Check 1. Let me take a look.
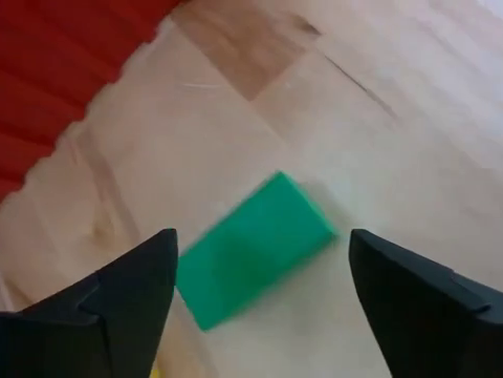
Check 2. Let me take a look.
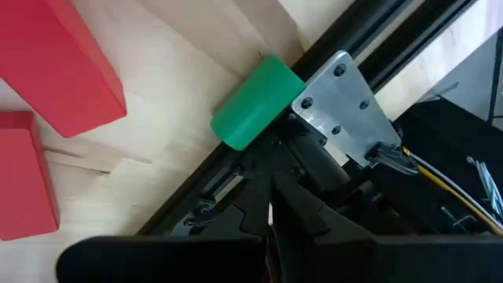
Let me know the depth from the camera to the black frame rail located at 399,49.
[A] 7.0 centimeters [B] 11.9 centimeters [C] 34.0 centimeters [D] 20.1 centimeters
D
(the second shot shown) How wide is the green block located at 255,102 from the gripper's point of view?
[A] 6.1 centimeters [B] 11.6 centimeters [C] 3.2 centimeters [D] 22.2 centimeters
C
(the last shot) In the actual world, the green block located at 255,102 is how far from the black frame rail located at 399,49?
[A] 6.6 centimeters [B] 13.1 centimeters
B
